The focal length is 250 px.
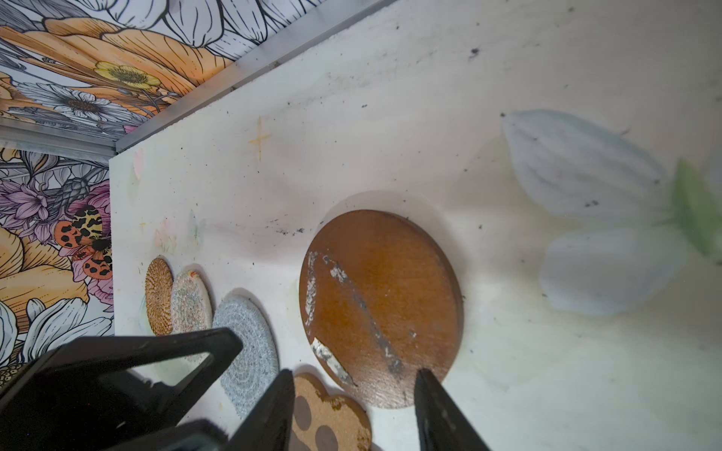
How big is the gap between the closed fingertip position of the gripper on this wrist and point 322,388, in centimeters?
10.8

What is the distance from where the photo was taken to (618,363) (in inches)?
3.79

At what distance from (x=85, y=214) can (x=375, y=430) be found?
0.727 meters

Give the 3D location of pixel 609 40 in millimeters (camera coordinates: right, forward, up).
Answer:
(97, 96, 71)

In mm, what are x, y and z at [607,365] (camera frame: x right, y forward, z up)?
(99, 98, -46)

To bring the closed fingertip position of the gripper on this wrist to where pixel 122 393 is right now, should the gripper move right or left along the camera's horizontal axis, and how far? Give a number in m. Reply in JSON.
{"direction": "left", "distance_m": 0.113}

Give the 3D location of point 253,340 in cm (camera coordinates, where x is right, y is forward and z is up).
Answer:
(-9.0, 22.7, -8.6)

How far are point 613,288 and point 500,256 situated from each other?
3.9 cm

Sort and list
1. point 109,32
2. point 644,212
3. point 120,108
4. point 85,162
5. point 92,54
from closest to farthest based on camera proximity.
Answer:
point 644,212, point 109,32, point 92,54, point 120,108, point 85,162

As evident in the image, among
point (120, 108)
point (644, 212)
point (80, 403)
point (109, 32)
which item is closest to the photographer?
point (644, 212)

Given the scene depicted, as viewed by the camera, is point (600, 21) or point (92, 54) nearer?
point (600, 21)

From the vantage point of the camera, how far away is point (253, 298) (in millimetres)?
236

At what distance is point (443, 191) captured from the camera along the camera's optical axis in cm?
13.4

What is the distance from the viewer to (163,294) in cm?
35.5

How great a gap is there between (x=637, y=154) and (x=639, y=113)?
1.4 cm

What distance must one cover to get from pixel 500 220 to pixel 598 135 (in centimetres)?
4.5

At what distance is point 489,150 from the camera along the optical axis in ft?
0.395

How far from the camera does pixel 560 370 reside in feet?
0.347

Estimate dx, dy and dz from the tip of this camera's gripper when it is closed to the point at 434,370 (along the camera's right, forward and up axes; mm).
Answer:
(42, 33, -11)

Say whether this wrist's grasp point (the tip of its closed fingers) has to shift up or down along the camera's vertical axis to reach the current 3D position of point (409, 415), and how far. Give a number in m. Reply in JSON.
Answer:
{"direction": "down", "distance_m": 0.047}

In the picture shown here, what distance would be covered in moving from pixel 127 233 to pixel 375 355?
21.10 inches

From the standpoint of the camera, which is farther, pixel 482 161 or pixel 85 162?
pixel 85 162

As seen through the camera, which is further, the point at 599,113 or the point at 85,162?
the point at 85,162

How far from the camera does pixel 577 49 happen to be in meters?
0.102

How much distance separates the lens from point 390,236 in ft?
0.465

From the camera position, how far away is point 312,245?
0.581 feet

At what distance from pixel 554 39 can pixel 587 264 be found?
8.8cm
